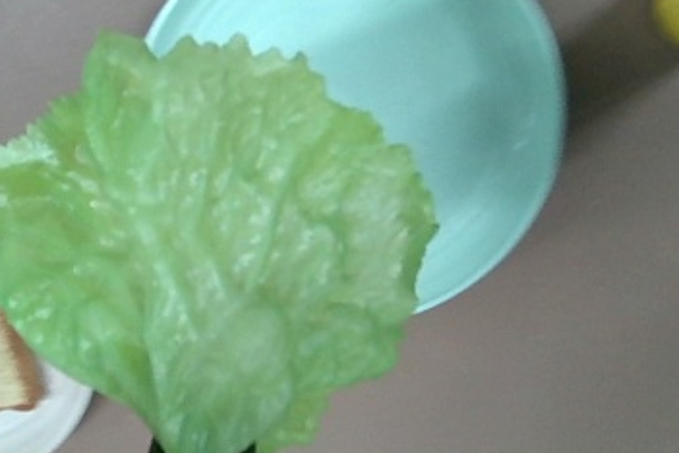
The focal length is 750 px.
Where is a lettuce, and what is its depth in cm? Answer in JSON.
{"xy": [204, 235], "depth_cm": 14.3}
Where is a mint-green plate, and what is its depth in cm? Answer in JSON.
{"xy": [422, 31], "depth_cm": 34.8}
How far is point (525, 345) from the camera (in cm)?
41.0
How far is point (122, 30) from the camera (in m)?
0.356
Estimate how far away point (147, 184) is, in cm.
14.3
